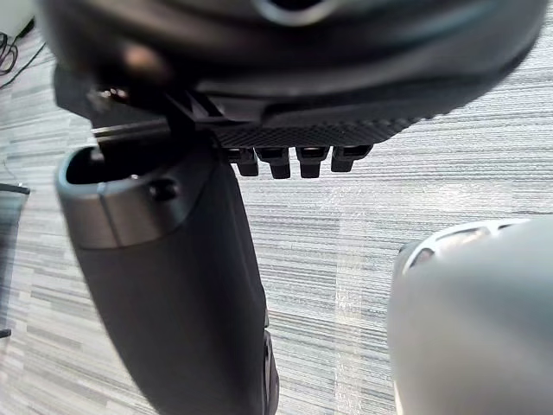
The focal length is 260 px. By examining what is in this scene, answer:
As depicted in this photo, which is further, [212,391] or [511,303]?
[511,303]

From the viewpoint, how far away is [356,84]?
0.167ft

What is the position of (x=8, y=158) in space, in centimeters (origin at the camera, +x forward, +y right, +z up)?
(106.8, -115.7, 22.4)

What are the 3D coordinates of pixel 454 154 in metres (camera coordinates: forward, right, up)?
(0.492, 0.324, 0.109)

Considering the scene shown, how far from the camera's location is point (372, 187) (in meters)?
0.549

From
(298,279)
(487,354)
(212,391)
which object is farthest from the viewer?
(298,279)

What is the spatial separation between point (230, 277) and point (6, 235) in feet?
4.682

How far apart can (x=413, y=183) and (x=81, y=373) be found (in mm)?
1068

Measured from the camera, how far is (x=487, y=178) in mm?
465

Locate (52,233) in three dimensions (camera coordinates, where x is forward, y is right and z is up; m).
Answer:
(0.911, -0.814, -0.075)

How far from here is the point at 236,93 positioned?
0.168 feet

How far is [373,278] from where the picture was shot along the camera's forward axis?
543mm

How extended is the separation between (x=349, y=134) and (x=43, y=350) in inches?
48.35

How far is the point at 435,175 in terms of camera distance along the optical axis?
0.503 metres

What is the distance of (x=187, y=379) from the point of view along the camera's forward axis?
0.062 metres

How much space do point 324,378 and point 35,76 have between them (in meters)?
1.571

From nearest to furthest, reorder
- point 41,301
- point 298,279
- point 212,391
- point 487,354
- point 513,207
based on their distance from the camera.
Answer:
point 212,391 → point 487,354 → point 513,207 → point 298,279 → point 41,301

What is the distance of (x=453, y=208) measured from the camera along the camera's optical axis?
1.594 ft

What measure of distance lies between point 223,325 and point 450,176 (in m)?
0.550

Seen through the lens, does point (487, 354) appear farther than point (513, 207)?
No

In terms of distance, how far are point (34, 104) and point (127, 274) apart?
1.494 meters

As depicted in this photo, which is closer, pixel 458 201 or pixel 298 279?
pixel 458 201

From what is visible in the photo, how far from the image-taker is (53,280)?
2.875 feet
